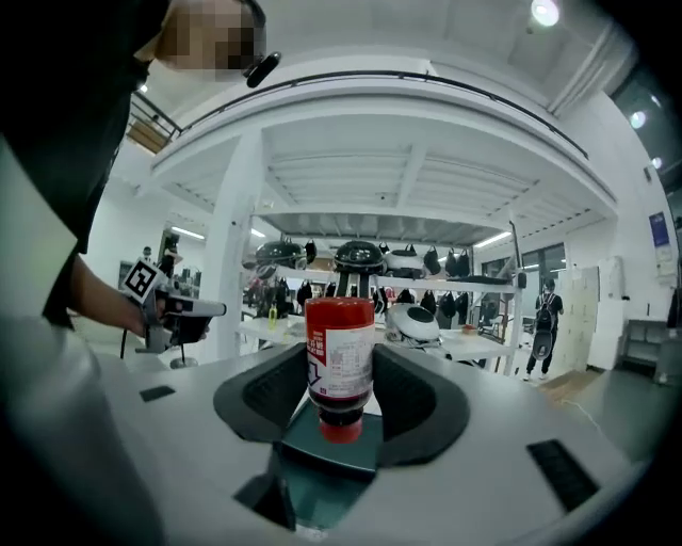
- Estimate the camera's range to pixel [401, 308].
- 103 cm.
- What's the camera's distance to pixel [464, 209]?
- 241 cm.
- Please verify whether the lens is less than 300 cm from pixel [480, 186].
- Yes.
